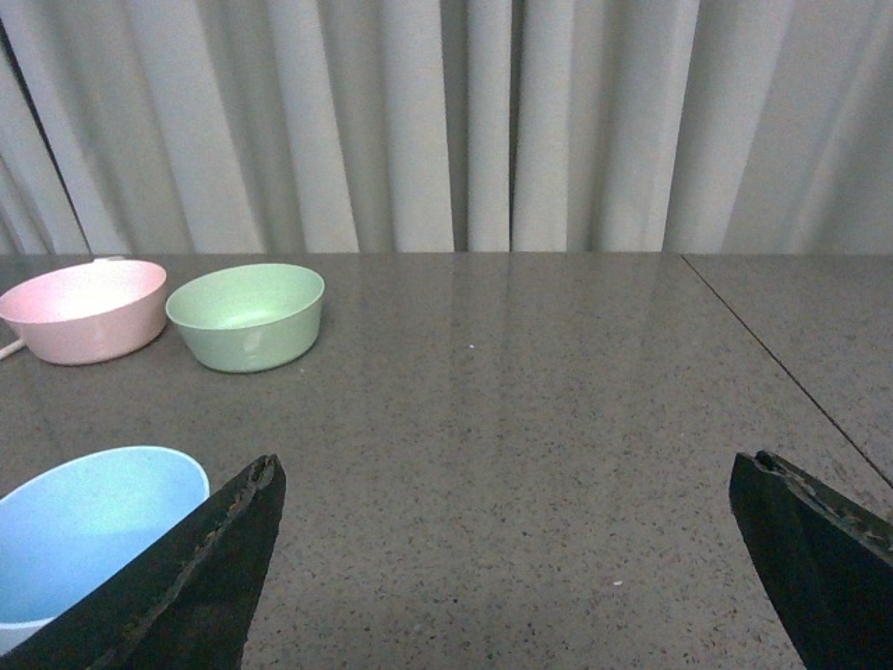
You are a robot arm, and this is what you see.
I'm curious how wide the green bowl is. 107 mm
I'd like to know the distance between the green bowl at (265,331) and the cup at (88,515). 186 mm
